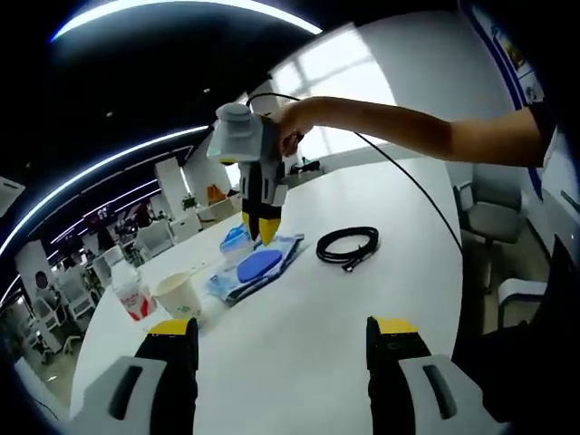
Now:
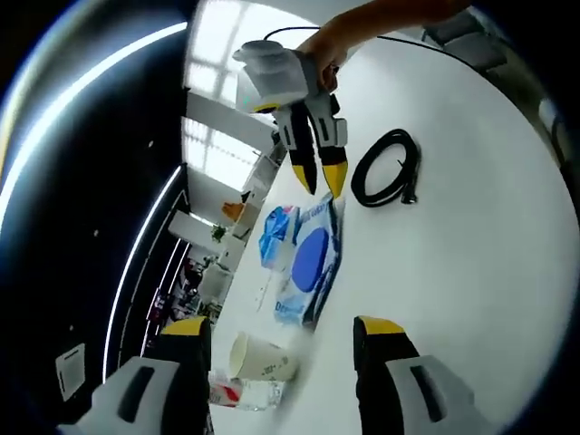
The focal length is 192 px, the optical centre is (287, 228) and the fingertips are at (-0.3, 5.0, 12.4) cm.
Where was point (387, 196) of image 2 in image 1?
[336, 259]
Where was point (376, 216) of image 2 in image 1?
[321, 266]
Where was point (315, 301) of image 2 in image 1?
[244, 289]
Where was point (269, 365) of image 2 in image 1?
[187, 306]
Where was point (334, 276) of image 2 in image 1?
[269, 283]
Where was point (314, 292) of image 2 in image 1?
[247, 283]
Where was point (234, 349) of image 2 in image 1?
[166, 280]
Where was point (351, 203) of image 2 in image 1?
[311, 249]
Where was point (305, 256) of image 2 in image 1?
[256, 261]
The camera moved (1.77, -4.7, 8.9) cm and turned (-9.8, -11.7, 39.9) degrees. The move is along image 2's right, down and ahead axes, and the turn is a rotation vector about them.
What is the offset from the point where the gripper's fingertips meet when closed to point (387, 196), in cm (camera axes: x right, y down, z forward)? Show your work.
Match in image 1: (336, 259)
Lens distortion: too large to triangulate
Depth by eye ≈ 21.9 cm
Right of the camera ≈ 12.8 cm
Down from the camera ≈ -4.2 cm
Offset = (right, down, depth) - fingertips = (12.8, -4.2, 21.9) - (-0.3, 5.0, 12.4) = (13.1, -9.2, 9.5) cm
Between the fingers? no
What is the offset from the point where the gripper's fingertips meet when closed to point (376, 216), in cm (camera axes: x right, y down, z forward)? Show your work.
Match in image 1: (321, 266)
Lens distortion: small
Without the rotation = (321, 266) rotated by (9.8, 11.7, -39.9) degrees = (367, 191)
Disparity in y = 191 - 216 = -25 px
Pixels from centre = 191 - 228 = -37 px
Depth = (focal length · move down - pixels from centre · move ahead) / disparity = (192 · (-4.7) - (-37) · 8.9) / (-25) = (-902.4 - (-329.3)) / (-25) = -573.1 / (-25) = 22.9 cm
Right of the camera ≈ 11.6 cm
Down from the camera ≈ -1.6 cm
Offset = (right, down, depth) - fingertips = (11.6, -1.6, 22.9) - (-0.3, 5.0, 12.4) = (11.9, -6.6, 10.5) cm
Between the fingers? no
